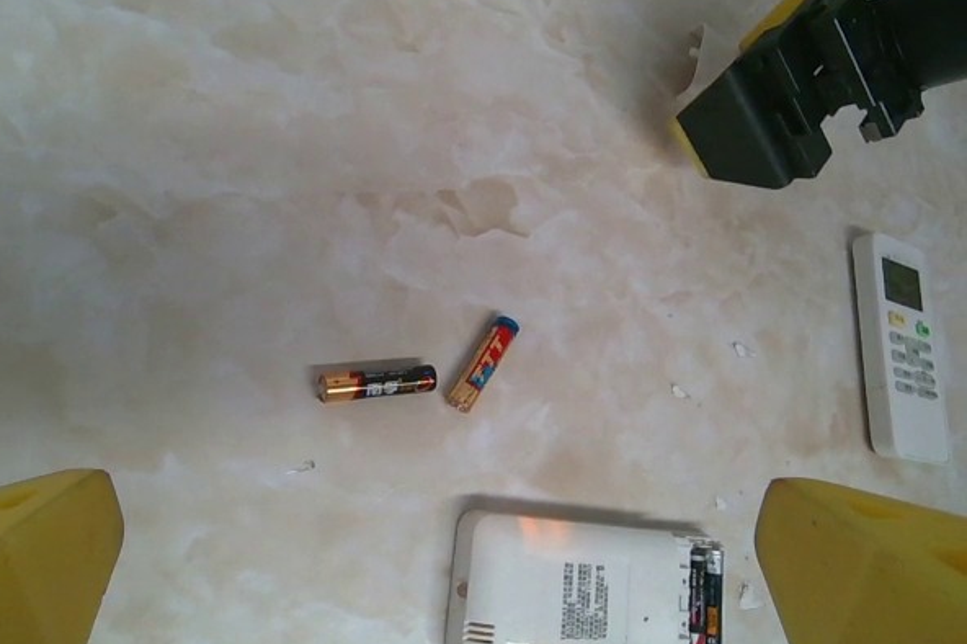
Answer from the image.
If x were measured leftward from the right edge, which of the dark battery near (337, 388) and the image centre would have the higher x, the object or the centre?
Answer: the object
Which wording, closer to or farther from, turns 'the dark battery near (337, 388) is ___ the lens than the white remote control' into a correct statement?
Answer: closer to
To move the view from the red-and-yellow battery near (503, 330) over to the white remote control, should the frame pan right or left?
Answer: right
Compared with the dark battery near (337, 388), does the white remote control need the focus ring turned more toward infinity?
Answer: yes
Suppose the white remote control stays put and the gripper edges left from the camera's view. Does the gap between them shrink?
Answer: no
